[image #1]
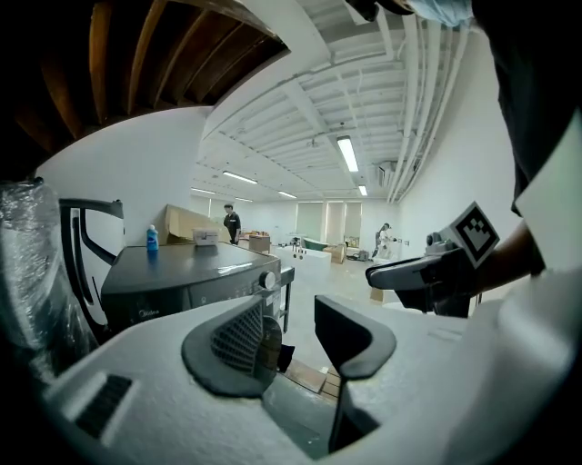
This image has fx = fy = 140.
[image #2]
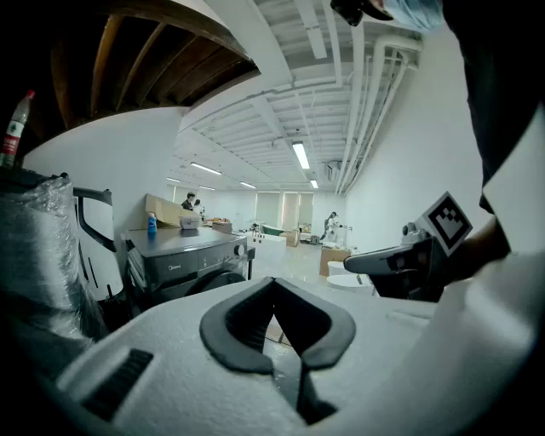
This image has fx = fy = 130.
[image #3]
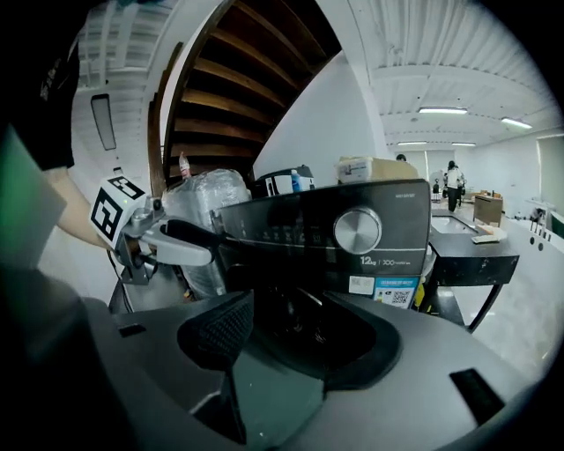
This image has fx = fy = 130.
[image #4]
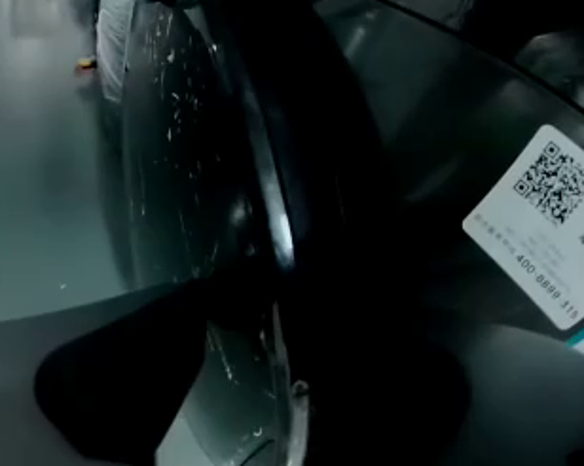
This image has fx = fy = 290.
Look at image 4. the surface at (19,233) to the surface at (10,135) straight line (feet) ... 1.5
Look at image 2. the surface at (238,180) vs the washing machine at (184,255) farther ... surface at (238,180)
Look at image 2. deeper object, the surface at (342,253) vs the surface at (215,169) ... surface at (215,169)
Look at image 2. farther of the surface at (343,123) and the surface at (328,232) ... surface at (328,232)
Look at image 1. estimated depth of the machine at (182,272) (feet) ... 1.0
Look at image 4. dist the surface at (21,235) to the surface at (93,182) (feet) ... 0.9
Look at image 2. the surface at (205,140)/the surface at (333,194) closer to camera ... surface at (205,140)
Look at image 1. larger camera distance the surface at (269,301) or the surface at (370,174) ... surface at (370,174)
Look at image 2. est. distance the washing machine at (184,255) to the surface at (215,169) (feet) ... 16.6
